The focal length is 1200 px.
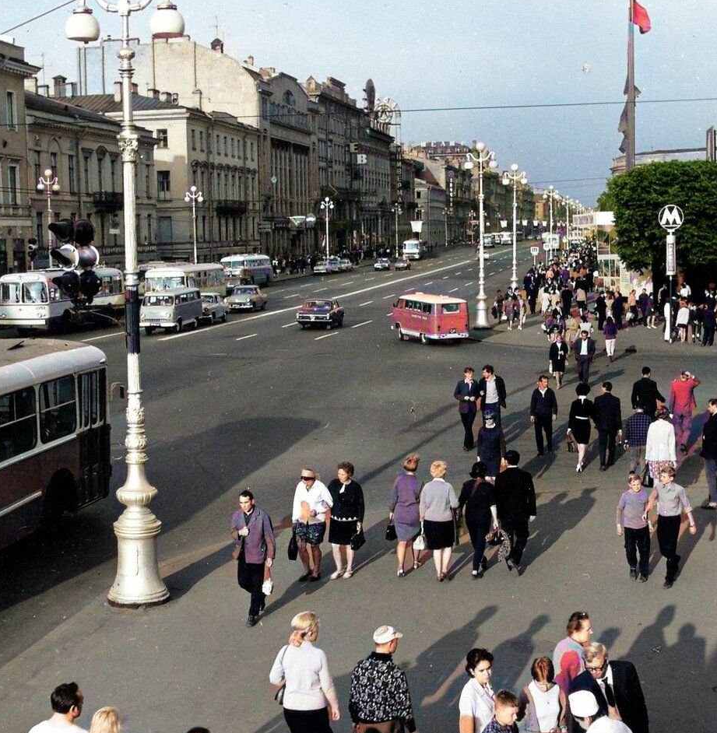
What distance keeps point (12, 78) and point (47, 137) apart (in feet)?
23.2

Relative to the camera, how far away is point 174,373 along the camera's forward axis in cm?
3324

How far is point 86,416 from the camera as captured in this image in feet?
53.6

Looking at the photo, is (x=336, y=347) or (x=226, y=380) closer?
(x=226, y=380)

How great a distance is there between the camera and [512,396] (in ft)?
92.6

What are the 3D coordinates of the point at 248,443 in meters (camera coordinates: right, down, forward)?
(-2.12, 1.50, 23.05)

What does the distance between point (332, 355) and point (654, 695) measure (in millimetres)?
27444

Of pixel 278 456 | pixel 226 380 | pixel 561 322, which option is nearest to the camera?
pixel 278 456

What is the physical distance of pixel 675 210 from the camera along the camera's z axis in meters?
41.6

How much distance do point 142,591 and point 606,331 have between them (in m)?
23.9

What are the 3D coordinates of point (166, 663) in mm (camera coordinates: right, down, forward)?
(-1826, 2820, 11266)

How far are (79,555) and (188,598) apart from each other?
8.92ft

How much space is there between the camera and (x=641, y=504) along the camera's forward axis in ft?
44.0

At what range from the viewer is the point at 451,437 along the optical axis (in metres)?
23.2

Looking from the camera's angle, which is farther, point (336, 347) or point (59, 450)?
point (336, 347)

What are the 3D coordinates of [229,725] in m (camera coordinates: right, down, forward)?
(-1.06, 2.96, 9.77)

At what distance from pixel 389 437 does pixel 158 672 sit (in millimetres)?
12618

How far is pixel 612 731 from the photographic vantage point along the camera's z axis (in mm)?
7125

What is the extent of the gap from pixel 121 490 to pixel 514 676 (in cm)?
498

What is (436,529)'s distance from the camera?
536 inches

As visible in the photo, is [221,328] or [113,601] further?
[221,328]

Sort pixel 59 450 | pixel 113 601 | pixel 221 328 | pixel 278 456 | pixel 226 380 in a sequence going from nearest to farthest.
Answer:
pixel 113 601 < pixel 59 450 < pixel 278 456 < pixel 226 380 < pixel 221 328

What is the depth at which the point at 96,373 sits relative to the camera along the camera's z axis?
1674cm
